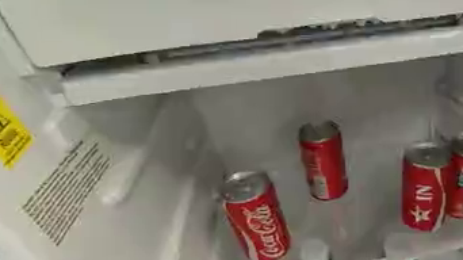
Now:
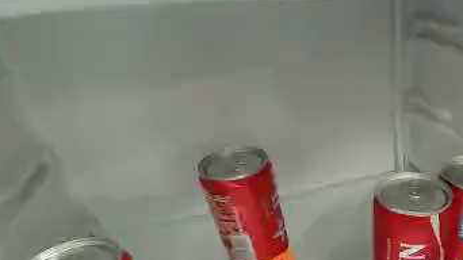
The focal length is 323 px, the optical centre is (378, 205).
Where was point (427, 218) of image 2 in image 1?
[433, 170]
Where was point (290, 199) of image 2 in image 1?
[353, 153]
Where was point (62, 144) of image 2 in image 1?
[210, 113]
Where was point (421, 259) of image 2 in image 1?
[429, 195]
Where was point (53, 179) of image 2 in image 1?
[206, 136]
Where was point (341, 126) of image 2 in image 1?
[388, 103]
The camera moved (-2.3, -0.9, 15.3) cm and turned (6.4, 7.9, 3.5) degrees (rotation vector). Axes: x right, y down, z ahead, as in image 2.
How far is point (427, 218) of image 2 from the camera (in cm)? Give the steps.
Same point in image 1: (433, 170)
Lens distortion: small
Without the rotation = (433, 170) rotated by (-6.4, -7.9, -3.5) degrees = (387, 205)
Parallax in x = 387 − 427 = -40 px
Pixels from centre = 387 − 378 = 9 px
Depth = (focal length × move right − pixels from centre × move ahead) / parallax = (323 × (-2.3) − 9 × 15.3) / (-40) = (-742.9 − 137.7) / (-40) = -880.6 / (-40) = 22.0 cm
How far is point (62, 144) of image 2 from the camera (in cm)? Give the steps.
Same point in image 1: (210, 113)
Lens distortion: too large to triangulate
Depth by eye ≈ 30.7 cm
